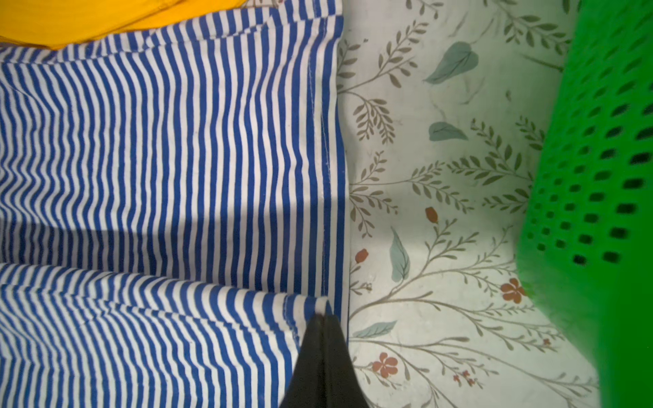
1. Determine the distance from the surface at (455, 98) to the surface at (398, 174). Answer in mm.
around 55 millimeters
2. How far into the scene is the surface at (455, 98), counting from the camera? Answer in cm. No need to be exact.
around 14 centimeters
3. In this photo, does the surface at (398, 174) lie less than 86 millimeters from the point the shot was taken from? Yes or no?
no
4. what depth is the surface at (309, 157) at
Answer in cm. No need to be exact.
around 15 centimeters
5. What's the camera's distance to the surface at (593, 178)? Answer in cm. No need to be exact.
around 8 centimeters
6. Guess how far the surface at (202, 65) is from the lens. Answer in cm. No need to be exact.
around 16 centimeters
